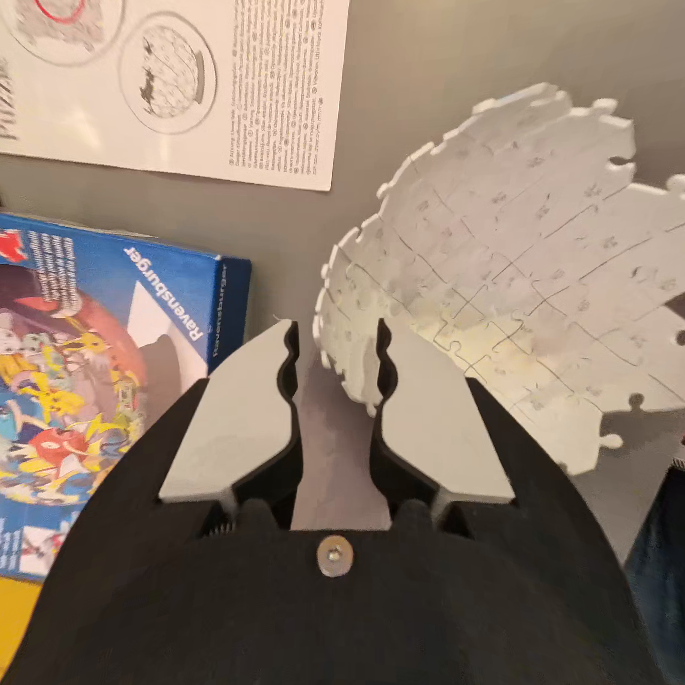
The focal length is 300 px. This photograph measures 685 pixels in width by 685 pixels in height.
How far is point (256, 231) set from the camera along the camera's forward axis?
169 mm

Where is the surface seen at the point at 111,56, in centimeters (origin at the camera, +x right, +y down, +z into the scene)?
(-11.7, -14.4, 15.2)

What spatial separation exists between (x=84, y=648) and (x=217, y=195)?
0.586 ft

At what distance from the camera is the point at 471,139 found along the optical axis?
10.4cm

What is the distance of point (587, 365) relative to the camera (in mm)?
133

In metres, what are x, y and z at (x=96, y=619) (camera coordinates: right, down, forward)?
(-0.035, 0.039, 0.042)

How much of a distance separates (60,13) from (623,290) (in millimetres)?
287

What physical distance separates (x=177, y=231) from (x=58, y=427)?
11.5cm

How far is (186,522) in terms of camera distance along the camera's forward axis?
0.06 metres

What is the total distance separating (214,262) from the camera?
12.6 centimetres

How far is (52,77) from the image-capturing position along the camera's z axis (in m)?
0.15

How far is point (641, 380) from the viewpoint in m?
0.12

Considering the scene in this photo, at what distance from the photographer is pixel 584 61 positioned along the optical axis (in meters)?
0.15

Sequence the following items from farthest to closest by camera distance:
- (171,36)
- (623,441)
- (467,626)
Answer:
(623,441) > (171,36) > (467,626)

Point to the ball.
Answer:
(523, 278)

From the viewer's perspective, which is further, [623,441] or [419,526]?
[623,441]

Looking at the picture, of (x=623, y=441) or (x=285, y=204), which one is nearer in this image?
(x=285, y=204)

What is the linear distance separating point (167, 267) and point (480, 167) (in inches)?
5.07
